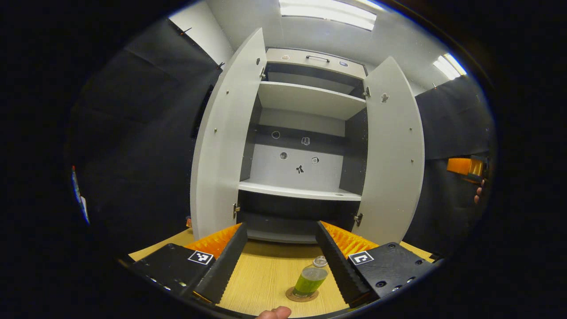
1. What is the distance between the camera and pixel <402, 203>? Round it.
26 cm.
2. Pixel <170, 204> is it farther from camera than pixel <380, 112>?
Yes.
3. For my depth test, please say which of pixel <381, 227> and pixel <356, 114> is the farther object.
Pixel <356, 114>.
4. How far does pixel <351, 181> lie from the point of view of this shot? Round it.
59 cm.
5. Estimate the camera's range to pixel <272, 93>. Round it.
53 cm.
